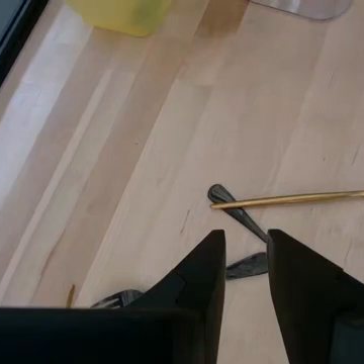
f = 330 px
> How far ahead of the fingertips, along the approach axis, is the gold fork near (333,195)?
A: 27 cm B: 16 cm C: 6 cm D: 10 cm
B
> How far ahead of the fingertips, along the approach axis, is the dark fork near (237,214)?
A: 31 cm B: 57 cm C: 17 cm D: 104 cm
C
> am I lined up on the gold fork near (333,195) to within 4.3 cm
A: No B: Yes
A
